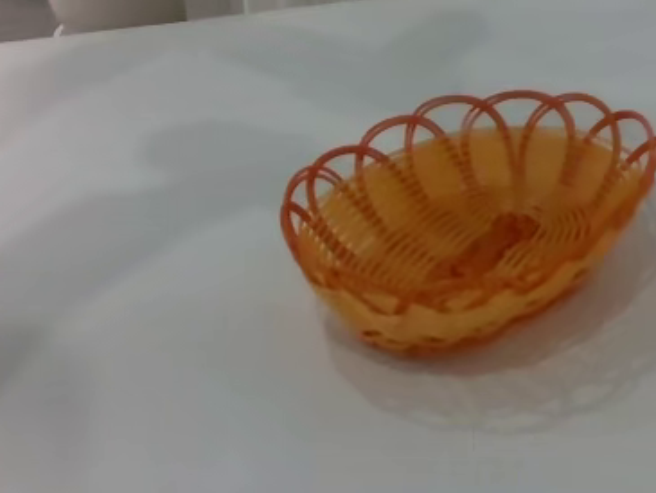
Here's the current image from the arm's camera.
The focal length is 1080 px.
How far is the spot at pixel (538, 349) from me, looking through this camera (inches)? Estimated at 16.1 in.
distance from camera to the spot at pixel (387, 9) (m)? Roughly 0.734 m.
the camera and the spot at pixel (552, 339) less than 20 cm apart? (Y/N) N
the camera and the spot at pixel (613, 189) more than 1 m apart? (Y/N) N
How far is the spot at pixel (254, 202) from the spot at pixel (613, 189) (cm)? Close to 16.7 cm.
